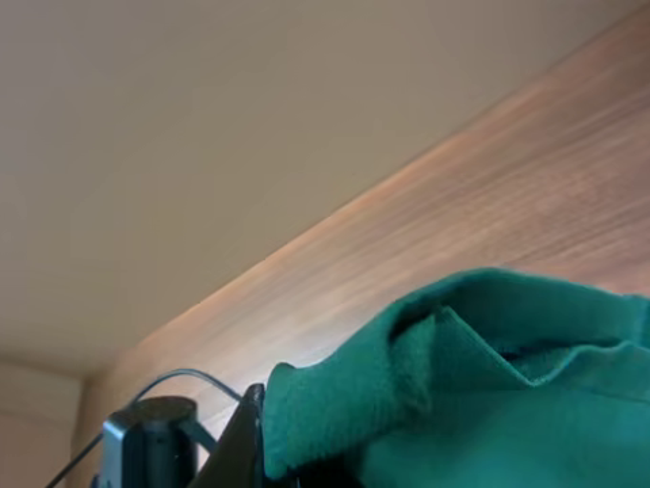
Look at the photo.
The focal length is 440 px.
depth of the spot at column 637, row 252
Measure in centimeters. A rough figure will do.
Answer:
45 cm
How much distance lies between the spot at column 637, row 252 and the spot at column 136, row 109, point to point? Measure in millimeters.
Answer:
561 mm
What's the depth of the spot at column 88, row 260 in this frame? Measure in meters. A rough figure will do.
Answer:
0.72 m
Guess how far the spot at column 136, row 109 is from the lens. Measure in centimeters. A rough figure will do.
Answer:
51 cm
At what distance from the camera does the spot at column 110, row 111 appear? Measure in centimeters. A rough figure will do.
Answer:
51 cm
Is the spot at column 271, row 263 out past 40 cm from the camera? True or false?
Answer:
true
